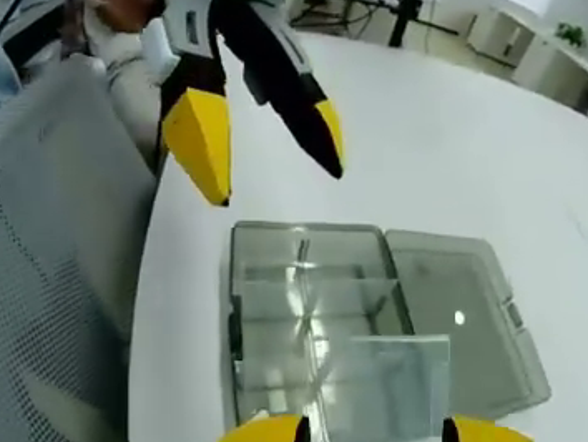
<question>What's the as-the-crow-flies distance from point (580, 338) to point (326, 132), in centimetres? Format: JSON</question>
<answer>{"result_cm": 34.2}</answer>
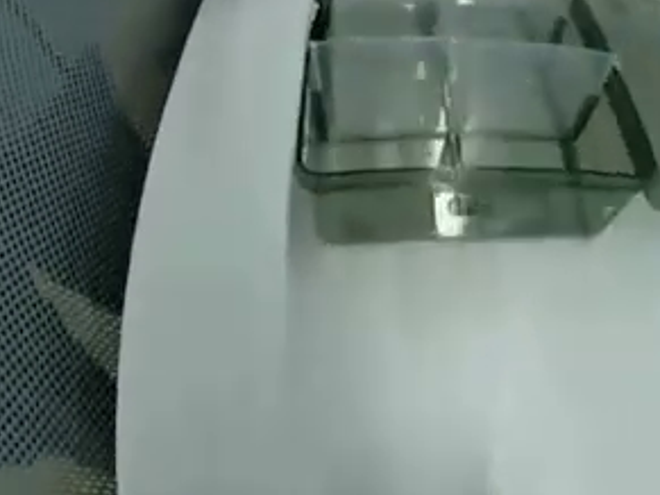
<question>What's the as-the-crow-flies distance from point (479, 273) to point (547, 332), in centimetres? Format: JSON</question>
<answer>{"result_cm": 3.3}</answer>
